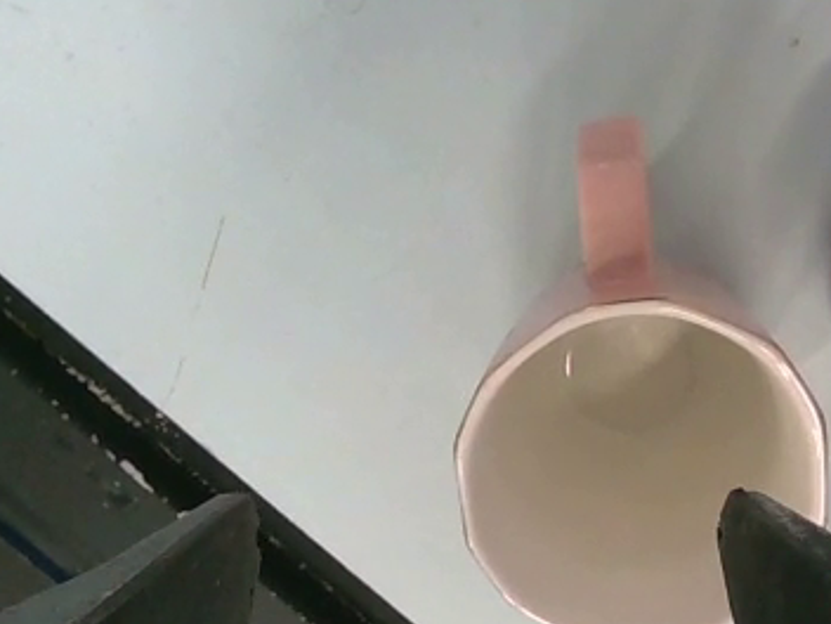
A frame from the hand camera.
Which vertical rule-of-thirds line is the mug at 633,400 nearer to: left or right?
Right
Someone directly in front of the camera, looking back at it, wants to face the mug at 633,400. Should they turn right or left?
Left
